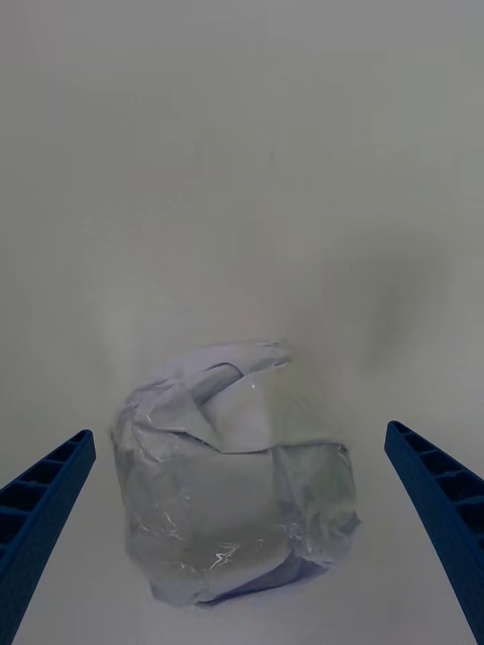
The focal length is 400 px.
Find the trash. Give the pixel, then the depth in mm. -> (235, 484), 94 millimetres
How far away from the viewer does the surface at (186, 3) sit? Report lengths in mm. Leave out the unit. -> 162
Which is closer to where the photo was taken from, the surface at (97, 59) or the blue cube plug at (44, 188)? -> not in this picture
From this vantage point, how far off is the surface at (18, 166)? Report lengths in mm. Leave out the unit. -> 161
